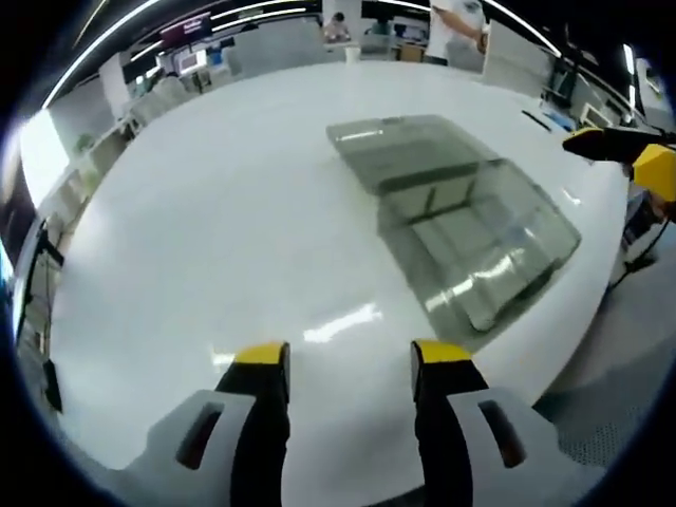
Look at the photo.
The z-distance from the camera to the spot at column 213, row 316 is 14 cm.
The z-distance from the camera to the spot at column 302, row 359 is 13 cm.
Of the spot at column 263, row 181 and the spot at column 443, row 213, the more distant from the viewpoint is the spot at column 263, row 181.
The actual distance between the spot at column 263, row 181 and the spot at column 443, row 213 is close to 19 cm.
